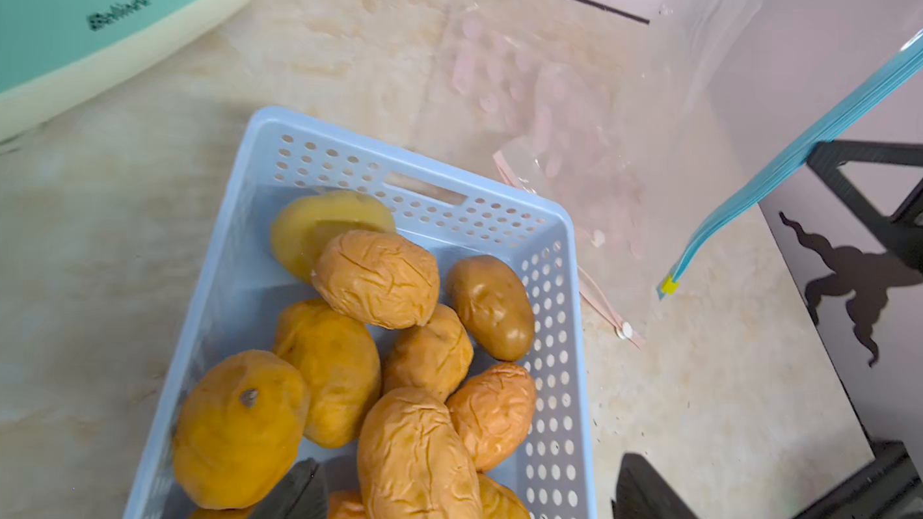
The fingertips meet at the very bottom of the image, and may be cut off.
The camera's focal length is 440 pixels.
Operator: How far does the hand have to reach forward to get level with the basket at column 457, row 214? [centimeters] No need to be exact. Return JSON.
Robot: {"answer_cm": 28}
